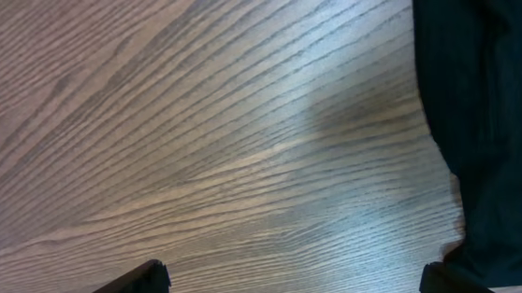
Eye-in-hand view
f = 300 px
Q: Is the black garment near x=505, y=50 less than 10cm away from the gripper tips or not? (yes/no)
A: no
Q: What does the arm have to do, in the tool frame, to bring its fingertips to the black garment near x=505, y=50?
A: right: 10.7cm, up: 6.1cm, forward: 9.2cm
